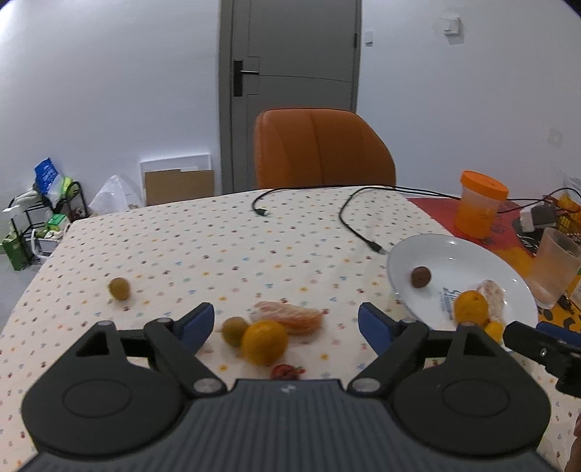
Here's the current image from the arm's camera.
1. Which lies at the greater depth: the bench near [182, 247] or the point at [484, 72]?
(1) the point at [484, 72] (2) the bench near [182, 247]
1
2. Please tell me the depth of the point at [271, 360] as seen from the camera.
(1) 21 cm (2) 13 cm (3) 32 cm
1
3. checking depth order, the point at [253, 214] or the point at [438, 241] nearer the camera?
(1) the point at [438, 241] (2) the point at [253, 214]
1
4. Give the depth of the point at [303, 76] relative to the camera.
(1) 81 cm (2) 144 cm
2
5. Would the point at [494, 348] be farther from the viewpoint than the point at [184, 114]?
(1) No (2) Yes
1
